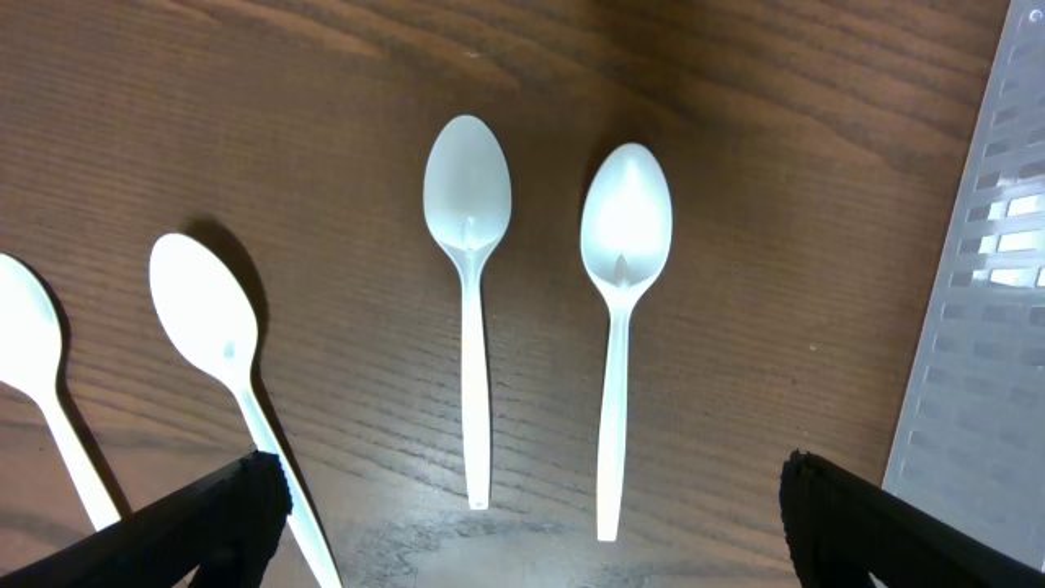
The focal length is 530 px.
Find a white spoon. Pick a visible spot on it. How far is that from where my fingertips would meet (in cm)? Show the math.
Where the fingertips would meet: at (520, 483), depth ≈ 9.5 cm
White spoon: at (466, 172), depth ≈ 22.3 cm
Ahead = object depth − fingertip depth = 22.3 − 9.5 = 12.8 cm
Right of the fingertips ≈ -2.4 cm
Down from the fingertips ≈ -8.5 cm
Straight-line distance = √(ahead² + right² + down²) = √(12.8² + (-2.4)² + (-8.5)²) = 15.6 cm
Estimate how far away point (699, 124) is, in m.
0.229
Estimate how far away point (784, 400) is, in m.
0.232
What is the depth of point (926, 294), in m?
0.230
